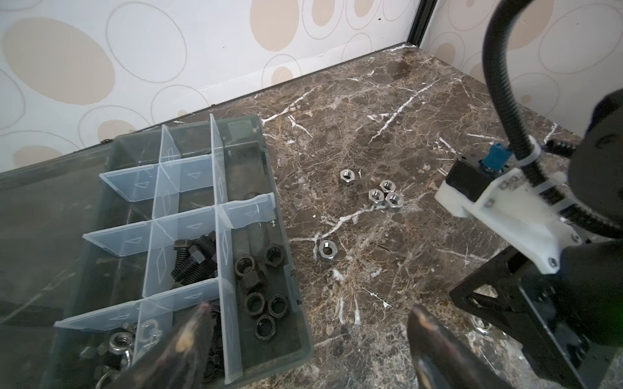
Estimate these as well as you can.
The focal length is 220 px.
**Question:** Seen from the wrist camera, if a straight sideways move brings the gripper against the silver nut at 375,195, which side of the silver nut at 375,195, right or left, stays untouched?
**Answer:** right

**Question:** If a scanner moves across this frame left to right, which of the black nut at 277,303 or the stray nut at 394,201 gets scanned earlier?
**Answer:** the black nut

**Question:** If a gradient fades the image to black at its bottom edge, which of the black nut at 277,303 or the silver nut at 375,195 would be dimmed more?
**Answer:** the black nut

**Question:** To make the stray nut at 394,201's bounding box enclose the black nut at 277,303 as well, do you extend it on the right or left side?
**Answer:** left

